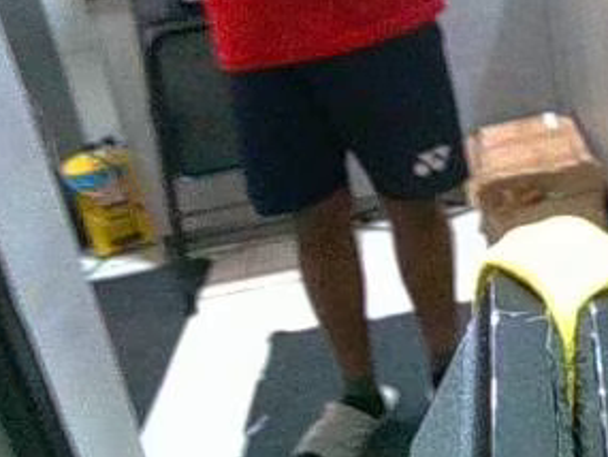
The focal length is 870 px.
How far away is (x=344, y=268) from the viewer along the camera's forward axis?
1.414 metres

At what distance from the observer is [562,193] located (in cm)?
192.2

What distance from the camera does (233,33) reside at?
4.014ft

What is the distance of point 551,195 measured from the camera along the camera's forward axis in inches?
75.81

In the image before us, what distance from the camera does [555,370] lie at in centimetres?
8.1

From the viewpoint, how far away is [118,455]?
4.288 ft
